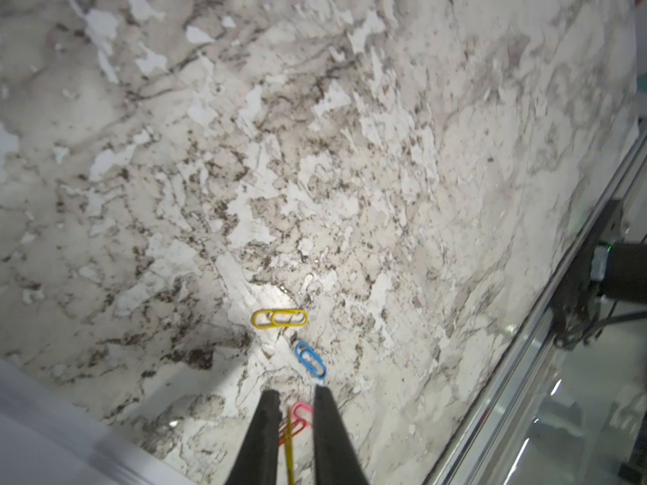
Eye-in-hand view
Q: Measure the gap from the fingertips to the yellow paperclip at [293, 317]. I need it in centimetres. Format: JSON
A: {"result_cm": 3.7}
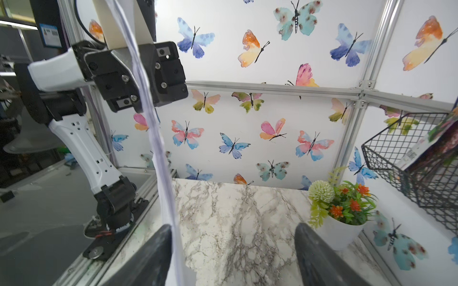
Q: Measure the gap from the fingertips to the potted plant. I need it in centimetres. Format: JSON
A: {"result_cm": 44.9}
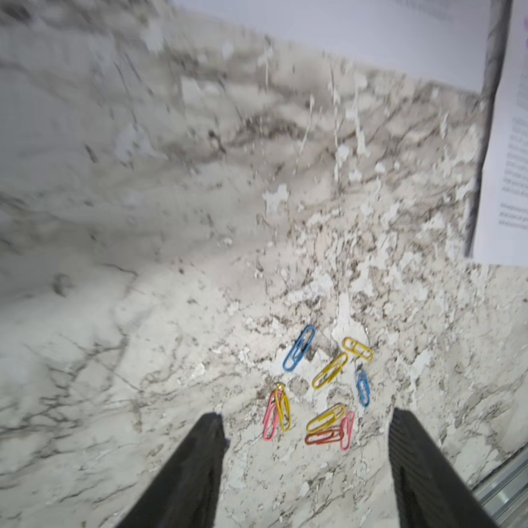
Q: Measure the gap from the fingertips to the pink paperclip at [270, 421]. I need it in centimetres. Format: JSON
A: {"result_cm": 10.4}
